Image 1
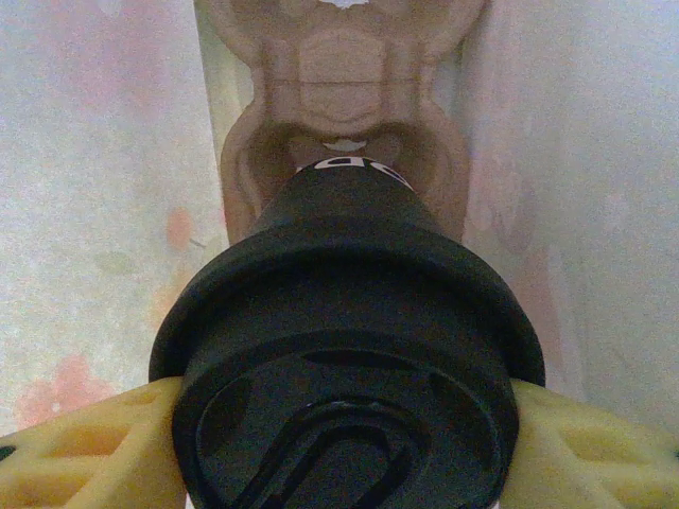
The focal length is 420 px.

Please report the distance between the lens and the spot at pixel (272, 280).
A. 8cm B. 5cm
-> A
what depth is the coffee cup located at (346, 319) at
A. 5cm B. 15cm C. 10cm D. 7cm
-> D
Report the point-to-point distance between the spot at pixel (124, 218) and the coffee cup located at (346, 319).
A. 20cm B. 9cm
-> A
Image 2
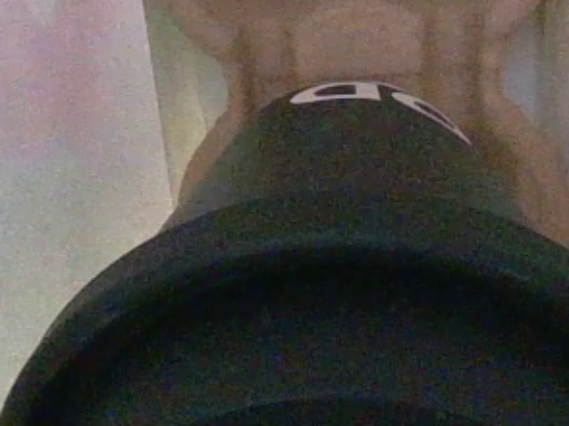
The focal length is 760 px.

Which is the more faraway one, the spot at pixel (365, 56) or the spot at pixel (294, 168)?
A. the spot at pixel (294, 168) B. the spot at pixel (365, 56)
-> B
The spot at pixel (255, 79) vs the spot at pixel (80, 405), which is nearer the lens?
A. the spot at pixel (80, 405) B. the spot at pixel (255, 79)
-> A
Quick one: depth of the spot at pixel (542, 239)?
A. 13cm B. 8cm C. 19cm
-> B
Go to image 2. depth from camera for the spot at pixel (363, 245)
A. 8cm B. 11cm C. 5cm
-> A
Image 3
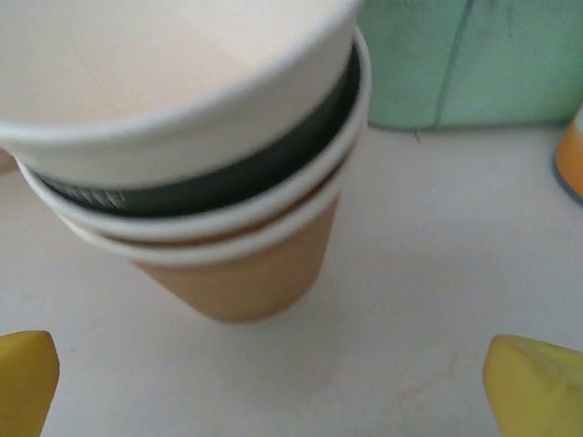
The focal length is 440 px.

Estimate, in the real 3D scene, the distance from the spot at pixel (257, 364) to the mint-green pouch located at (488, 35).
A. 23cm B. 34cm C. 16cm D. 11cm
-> C
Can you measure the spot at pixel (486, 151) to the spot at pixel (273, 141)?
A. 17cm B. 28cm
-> A
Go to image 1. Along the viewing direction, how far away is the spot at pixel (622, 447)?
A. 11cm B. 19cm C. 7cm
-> C
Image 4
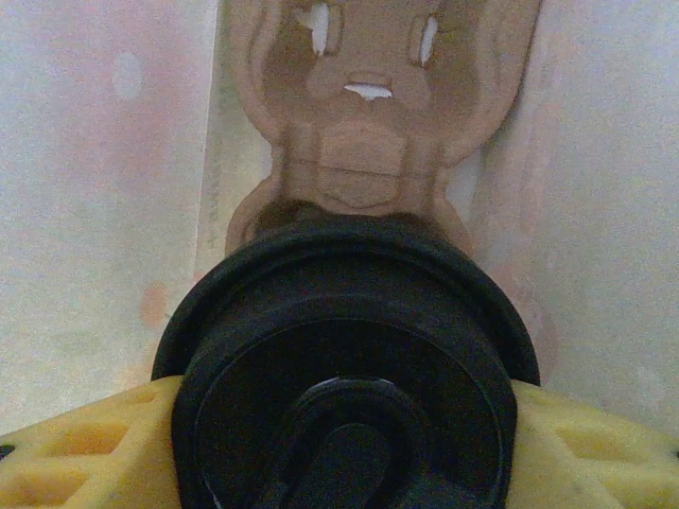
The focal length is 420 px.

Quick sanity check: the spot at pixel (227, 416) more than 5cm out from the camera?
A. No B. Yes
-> B
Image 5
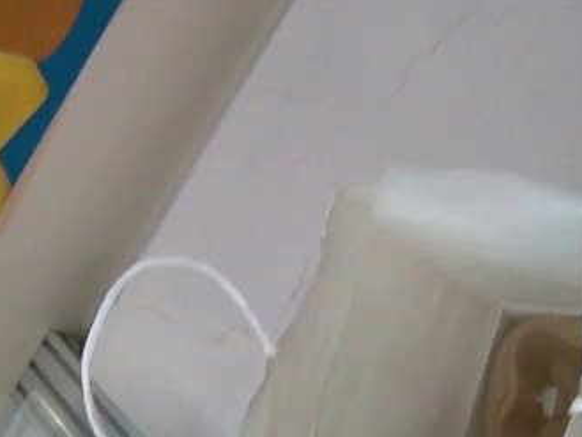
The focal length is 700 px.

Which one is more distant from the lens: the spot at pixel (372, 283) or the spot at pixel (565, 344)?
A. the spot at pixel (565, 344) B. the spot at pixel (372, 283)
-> A
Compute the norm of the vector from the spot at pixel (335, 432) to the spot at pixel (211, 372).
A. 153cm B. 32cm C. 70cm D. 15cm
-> B
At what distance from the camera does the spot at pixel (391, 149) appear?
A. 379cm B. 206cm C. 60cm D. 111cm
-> C
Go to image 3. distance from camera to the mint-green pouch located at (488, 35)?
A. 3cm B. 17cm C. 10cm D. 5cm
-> B
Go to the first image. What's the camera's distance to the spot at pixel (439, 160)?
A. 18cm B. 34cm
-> A
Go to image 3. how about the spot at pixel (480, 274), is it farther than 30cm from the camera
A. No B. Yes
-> A
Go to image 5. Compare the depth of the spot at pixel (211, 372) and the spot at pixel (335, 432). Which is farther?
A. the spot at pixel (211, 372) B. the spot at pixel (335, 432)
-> A
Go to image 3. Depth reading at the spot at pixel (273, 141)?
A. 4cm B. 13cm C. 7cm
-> C
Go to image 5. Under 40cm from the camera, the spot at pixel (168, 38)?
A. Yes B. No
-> B
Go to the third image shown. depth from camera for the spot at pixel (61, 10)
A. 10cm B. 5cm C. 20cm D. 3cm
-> A
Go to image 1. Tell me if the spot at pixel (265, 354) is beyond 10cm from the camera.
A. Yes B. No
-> B
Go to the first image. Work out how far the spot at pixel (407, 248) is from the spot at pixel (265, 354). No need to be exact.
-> 3cm
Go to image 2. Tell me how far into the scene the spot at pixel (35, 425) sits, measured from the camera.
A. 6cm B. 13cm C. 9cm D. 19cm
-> C
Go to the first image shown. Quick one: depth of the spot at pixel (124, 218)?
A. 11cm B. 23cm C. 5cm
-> B
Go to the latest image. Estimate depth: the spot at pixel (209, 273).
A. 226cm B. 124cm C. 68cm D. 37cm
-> C
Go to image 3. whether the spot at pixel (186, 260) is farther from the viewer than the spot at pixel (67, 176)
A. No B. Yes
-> B
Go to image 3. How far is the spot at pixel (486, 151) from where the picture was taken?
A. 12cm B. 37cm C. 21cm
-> C
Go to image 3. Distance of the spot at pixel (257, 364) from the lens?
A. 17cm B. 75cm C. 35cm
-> A
